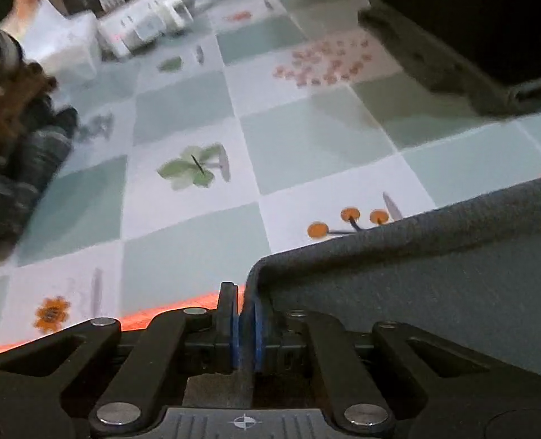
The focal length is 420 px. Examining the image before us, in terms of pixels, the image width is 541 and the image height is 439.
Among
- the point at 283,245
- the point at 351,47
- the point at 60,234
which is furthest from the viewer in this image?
the point at 351,47

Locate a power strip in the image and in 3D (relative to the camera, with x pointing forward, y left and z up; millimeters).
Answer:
[149, 19], at (482, 154, 255)

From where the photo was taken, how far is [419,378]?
72 millimetres

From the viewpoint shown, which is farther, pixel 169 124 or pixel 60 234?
pixel 169 124

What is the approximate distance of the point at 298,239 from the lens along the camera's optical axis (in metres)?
0.25

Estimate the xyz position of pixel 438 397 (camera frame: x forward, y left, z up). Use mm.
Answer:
(64, -29, -31)

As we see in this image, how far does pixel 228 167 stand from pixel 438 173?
14.8 cm

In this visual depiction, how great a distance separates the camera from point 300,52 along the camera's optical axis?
40.3 centimetres

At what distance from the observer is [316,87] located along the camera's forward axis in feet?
1.15

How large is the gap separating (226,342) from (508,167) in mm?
228

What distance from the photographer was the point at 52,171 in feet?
1.13

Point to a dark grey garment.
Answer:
(502, 295)

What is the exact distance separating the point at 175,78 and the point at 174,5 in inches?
5.77

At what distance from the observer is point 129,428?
0.06 meters

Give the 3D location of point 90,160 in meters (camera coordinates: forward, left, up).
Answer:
(0.355, 0.163, 0.052)

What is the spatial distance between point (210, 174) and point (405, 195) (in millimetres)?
138

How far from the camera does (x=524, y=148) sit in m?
0.25

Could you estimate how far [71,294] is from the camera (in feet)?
0.83

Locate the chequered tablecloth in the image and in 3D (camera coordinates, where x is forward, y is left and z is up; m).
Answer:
(193,114), at (0.368, 0.069, 0.094)

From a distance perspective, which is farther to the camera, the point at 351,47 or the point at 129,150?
the point at 351,47
